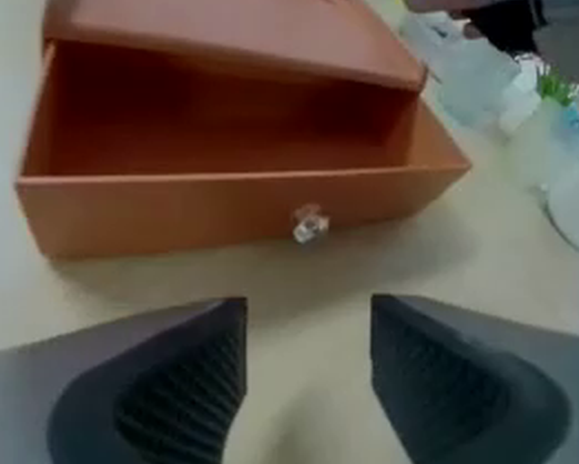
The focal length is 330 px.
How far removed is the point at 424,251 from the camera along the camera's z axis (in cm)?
24.1

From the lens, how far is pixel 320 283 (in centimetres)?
19.8

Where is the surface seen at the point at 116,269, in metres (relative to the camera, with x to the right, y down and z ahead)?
(-0.084, 0.021, 0.159)

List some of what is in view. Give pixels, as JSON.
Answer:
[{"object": "orange box", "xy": [242, 167]}, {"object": "small pale knob", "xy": [311, 227]}]

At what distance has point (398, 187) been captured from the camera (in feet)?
0.621

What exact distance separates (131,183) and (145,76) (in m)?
0.098

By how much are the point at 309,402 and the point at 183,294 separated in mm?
80

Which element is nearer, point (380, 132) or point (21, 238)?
point (21, 238)

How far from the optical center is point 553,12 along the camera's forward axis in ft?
0.440

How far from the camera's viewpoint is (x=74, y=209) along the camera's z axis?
120 millimetres

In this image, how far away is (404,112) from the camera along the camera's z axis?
0.792 ft

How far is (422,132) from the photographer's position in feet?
0.765

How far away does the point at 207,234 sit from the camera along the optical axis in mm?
169

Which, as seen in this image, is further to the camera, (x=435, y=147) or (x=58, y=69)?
(x=435, y=147)

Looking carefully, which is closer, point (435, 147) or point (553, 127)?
point (435, 147)

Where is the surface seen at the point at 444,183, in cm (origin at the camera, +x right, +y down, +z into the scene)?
(10.5, -3.0, 21.1)

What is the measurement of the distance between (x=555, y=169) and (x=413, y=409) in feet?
1.259

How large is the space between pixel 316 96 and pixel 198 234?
0.136m
